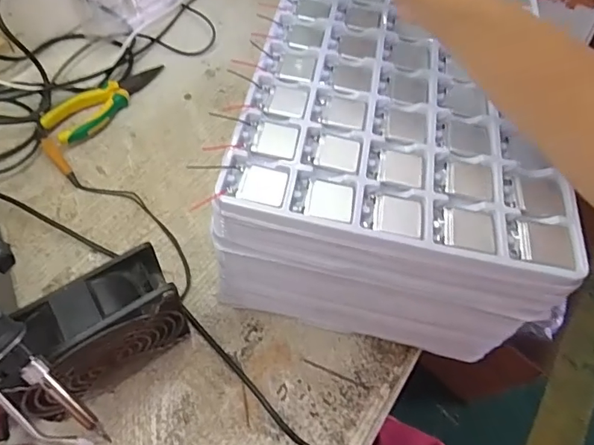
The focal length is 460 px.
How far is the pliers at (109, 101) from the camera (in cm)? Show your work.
Opposite edges: (44, 130), (163, 67)
True span across the view ≈ 15.6 cm
Span in pixels = sqrt((163 - 44)^2 + (130 - 67)^2) = 135 px
Distance = focal length * true span / span in pixels = 460 * 15.6 / 135 = 53.2 cm
